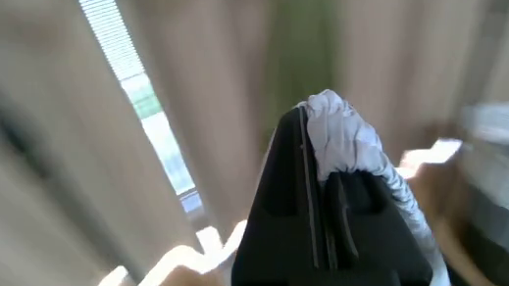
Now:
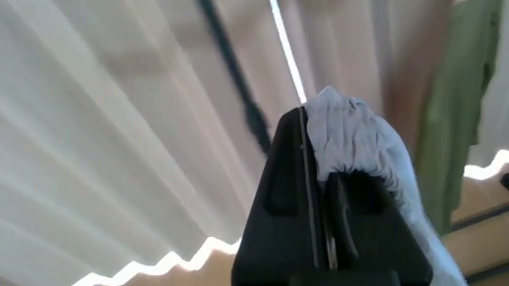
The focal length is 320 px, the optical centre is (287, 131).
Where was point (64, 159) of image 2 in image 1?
out of view
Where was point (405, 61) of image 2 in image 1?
[260, 70]
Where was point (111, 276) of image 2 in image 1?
out of view
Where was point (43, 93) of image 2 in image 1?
out of view
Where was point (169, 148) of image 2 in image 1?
out of view
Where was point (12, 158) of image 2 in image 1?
out of view
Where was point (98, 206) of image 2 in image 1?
out of view
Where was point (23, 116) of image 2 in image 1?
out of view
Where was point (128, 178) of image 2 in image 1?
out of view
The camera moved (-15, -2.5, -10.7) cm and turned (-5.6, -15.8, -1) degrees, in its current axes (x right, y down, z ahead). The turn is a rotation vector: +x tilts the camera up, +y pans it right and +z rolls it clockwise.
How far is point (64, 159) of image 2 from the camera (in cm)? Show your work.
Same point in image 1: out of view, so can't triangulate
Depth by eye ≈ 73.9 cm
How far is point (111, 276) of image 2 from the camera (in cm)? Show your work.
Same point in image 1: out of view, so can't triangulate
Depth by eye ≈ 114.6 cm
